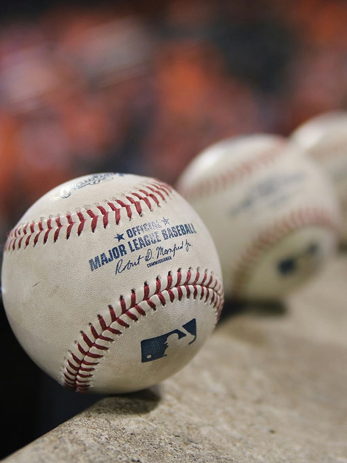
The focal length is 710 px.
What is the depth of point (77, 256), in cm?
20.7
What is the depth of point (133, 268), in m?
0.208
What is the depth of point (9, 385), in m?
0.265
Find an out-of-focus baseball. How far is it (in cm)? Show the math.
Pixel: (263, 213)
Opposite edges: (223, 140), (299, 282)
Span in the image = √((299 - 223)² + (282 - 140)²) = 161 px
Real span ≈ 7.3 cm
Distance from the camera = focal length · real span / span in the image = 710 · 7.3 / 161 = 32.2 cm
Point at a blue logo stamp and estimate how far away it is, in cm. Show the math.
Pixel: (165, 342)
Opposite edges: (141, 355), (196, 325)
Span in the image = √((196 - 141)² + (355 - 325)²) = 63 px
Real span ≈ 1.9 cm
Distance from the camera = focal length · real span / span in the image = 710 · 1.9 / 63 = 21.4 cm
